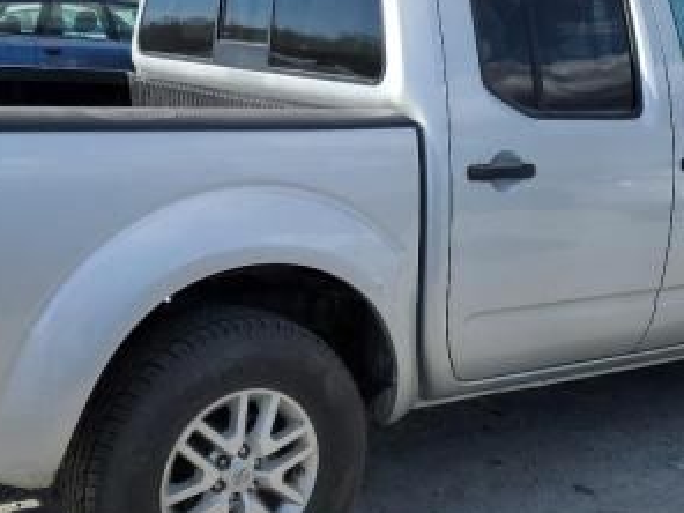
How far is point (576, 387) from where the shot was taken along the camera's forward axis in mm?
5368

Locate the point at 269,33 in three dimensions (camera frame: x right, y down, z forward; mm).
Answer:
(-252, -771, 4158)

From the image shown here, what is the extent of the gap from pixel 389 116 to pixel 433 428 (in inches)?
69.6

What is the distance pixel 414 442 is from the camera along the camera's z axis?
4696 millimetres

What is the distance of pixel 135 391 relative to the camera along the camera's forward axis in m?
3.06

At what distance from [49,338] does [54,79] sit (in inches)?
85.9

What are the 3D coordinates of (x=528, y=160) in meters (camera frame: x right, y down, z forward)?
(0.57, -0.29, 3.69)

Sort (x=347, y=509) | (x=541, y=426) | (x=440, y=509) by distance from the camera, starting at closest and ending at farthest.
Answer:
(x=347, y=509)
(x=440, y=509)
(x=541, y=426)

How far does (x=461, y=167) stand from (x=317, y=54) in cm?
68

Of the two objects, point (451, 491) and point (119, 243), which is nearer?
point (119, 243)

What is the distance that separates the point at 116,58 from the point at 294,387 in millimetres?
10425

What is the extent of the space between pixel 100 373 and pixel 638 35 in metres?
2.18

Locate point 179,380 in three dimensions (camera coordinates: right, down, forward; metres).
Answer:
(-0.42, 0.32, 3.08)

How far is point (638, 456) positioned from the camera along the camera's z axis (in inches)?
182

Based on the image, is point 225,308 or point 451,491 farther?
point 451,491

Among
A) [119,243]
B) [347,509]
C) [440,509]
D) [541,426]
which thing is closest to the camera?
[119,243]

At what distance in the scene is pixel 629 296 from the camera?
4069 mm

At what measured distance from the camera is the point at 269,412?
129 inches

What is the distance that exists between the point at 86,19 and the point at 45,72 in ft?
29.7

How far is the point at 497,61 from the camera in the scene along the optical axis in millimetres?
3700

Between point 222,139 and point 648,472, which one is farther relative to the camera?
point 648,472

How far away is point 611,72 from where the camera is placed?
157 inches

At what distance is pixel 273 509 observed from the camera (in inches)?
134
